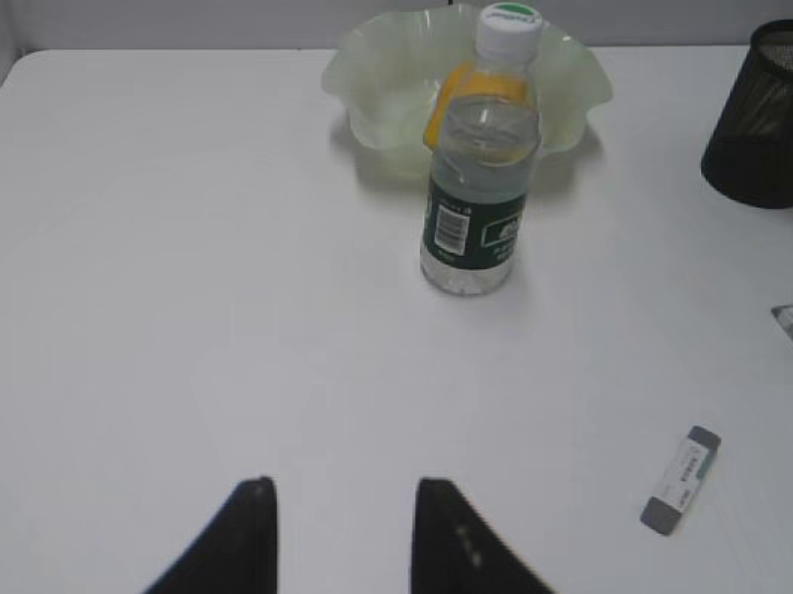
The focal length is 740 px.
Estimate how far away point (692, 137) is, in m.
0.580
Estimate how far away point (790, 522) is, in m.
0.369
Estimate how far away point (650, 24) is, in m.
0.664
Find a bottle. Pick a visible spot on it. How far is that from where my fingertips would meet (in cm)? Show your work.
Where the fingertips would meet: pixel (343, 553), depth ≈ 12.0 cm
Bottle: pixel (488, 136), depth ≈ 39.3 cm
Forward = object depth - fingertip depth = 39.3 - 12.0 = 27.3 cm
Right of the fingertips ≈ 8.3 cm
Down from the fingertips ≈ -14.1 cm
Total distance = sqrt(forward^2 + right^2 + down^2) = sqrt(27.3^2 + 8.3^2 + (-14.1)^2) = 31.8 cm
